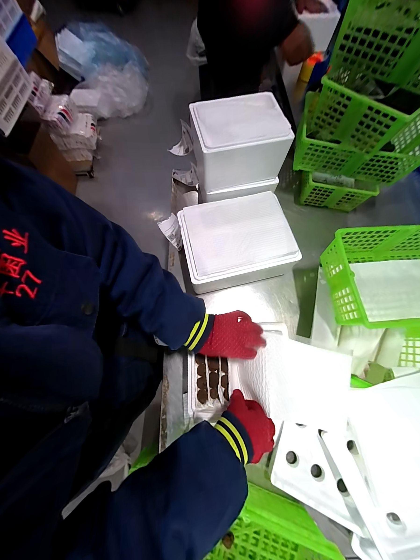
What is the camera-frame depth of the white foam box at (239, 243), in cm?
55.0
